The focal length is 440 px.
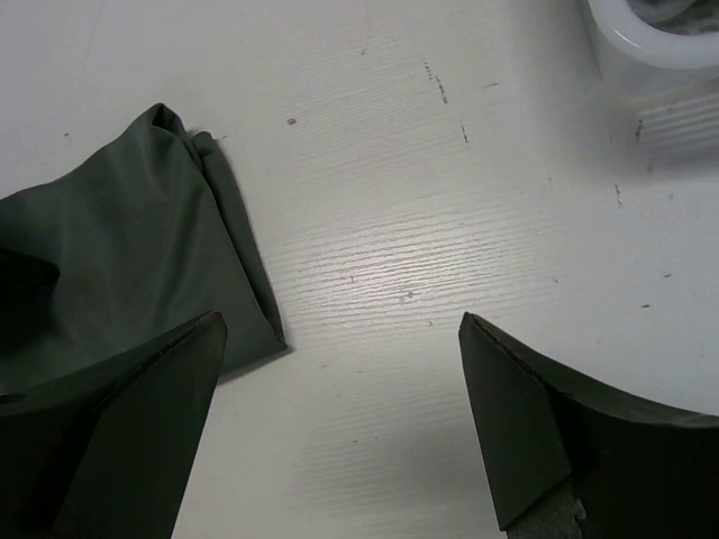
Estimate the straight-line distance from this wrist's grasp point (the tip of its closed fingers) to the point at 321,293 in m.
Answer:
0.157

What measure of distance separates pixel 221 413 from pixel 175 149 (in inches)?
7.83

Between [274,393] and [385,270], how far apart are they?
0.375ft

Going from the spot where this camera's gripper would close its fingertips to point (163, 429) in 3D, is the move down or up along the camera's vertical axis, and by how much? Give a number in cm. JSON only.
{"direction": "down", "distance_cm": 2.0}

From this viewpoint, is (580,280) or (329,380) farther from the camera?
(329,380)

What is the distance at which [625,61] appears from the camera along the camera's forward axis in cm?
20.2

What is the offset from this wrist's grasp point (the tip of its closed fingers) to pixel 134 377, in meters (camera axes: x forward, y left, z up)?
(-0.058, 0.041, -0.005)

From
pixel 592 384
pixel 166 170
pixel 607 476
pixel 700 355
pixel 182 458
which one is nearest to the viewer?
pixel 607 476

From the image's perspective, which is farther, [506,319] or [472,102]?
[472,102]

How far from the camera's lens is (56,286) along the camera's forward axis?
0.346 metres

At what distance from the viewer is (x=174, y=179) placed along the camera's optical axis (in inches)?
13.26

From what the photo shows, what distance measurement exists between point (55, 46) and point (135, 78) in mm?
97

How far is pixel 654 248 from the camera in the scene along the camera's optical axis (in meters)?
0.261

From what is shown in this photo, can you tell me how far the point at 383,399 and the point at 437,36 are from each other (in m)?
0.255

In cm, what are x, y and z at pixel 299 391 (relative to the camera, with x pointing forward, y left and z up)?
(29.9, 4.1, -7.8)

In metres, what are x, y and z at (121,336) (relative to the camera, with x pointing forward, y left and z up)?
(0.327, 0.178, -0.045)

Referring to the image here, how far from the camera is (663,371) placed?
25.1 centimetres

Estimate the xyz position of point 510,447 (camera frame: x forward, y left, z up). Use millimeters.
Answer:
(103, -36, -40)

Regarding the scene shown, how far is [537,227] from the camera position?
278 mm

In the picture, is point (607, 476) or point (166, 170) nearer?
point (607, 476)

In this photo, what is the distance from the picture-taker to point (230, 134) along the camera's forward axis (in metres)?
0.338

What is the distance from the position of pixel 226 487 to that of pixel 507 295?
0.752 ft

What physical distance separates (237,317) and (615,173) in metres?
0.263

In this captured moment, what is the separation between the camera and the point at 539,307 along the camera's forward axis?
0.271 meters

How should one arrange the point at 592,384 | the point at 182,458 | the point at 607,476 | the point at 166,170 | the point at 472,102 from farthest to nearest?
the point at 166,170 → the point at 472,102 → the point at 182,458 → the point at 592,384 → the point at 607,476

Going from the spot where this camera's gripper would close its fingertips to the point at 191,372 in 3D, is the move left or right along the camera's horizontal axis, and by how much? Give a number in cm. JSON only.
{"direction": "left", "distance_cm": 4.0}

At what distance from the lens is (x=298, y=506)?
288 mm
